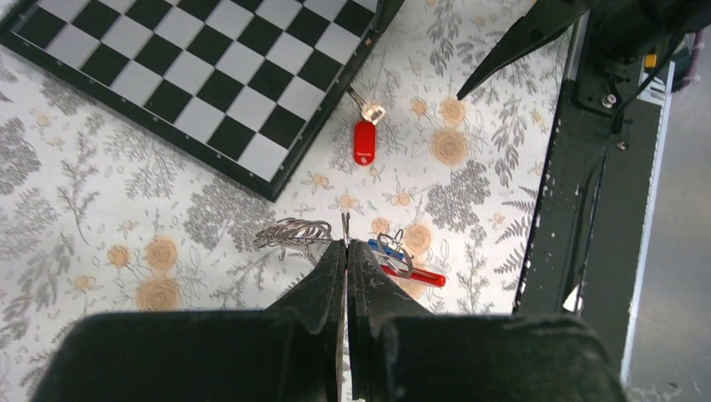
Relative to my fingers, the chessboard at (225, 71) is on my left.
The along-axis distance from the fingertips to the red tag at (364, 133) works out to 21.6 cm.
The fingertips would draw even with the chessboard at (225, 71) after a forward move of 24.7 cm.
Centering the tool tip on the red tag at (364, 133) calls for a sideways translation of 0.9 cm to the right.
